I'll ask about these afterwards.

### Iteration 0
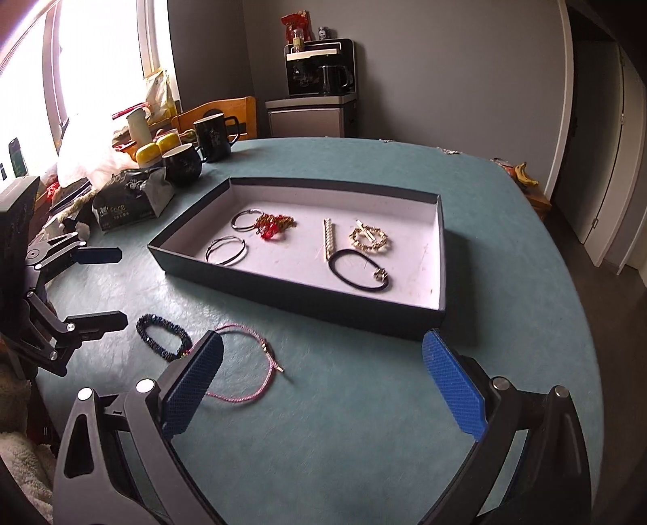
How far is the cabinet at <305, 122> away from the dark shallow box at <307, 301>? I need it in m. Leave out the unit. 1.14
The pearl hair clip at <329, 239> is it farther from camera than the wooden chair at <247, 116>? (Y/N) N.
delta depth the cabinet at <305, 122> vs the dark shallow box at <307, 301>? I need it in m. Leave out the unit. 0.89
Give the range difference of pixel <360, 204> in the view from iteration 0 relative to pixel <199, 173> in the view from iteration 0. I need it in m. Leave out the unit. -0.16
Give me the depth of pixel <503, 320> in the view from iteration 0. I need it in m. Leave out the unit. 0.17

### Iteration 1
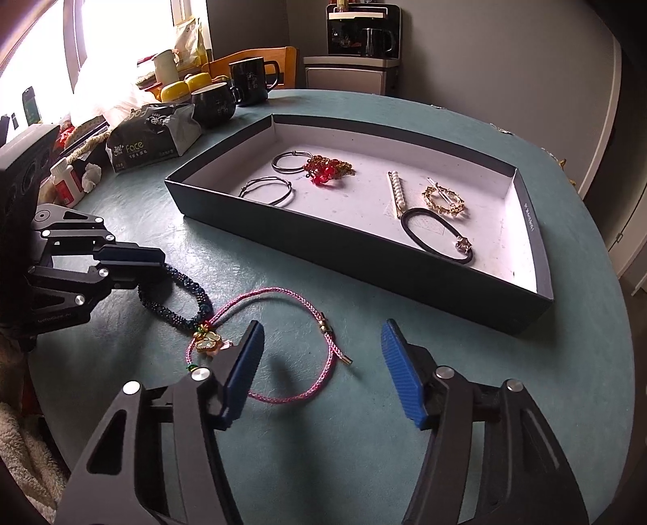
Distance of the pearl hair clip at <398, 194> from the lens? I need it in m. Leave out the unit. 0.20
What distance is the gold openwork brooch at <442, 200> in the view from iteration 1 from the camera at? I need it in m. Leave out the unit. 0.20

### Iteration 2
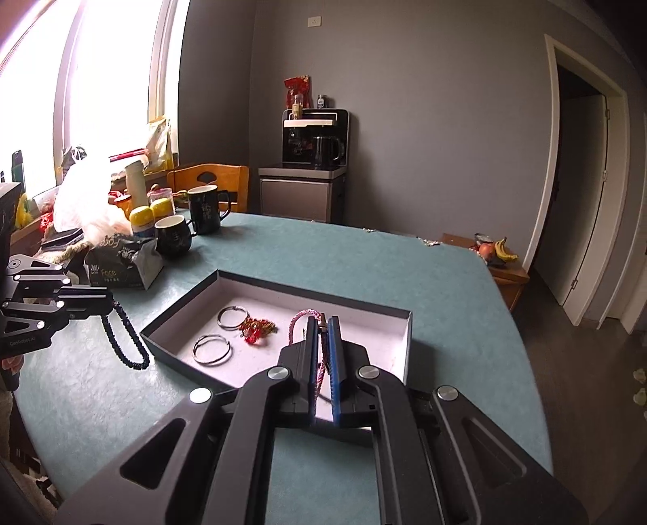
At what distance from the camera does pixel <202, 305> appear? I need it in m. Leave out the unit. 0.34

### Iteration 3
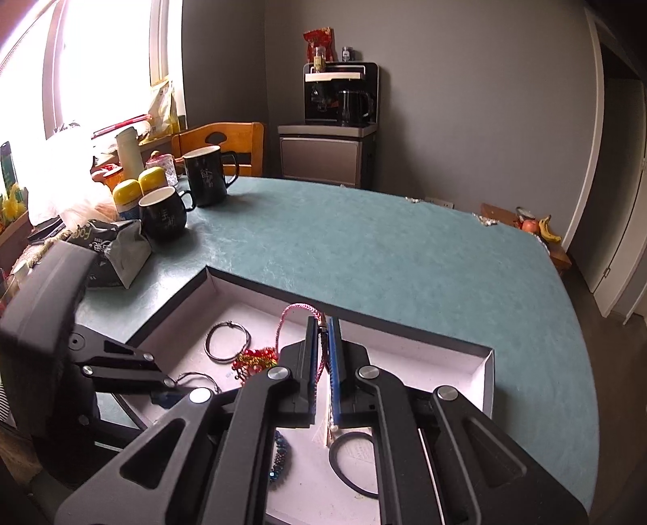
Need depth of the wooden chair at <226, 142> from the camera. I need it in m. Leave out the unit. 0.72
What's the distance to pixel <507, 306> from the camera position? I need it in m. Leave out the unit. 0.25
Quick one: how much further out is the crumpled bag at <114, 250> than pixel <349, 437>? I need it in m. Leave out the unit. 0.11
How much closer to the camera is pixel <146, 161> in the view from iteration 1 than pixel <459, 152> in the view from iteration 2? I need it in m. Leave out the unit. 0.85
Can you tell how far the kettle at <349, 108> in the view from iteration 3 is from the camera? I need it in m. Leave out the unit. 1.02
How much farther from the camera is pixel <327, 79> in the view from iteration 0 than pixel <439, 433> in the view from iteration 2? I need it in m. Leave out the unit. 0.99
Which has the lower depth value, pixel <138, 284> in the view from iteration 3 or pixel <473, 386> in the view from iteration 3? pixel <473, 386> in the view from iteration 3
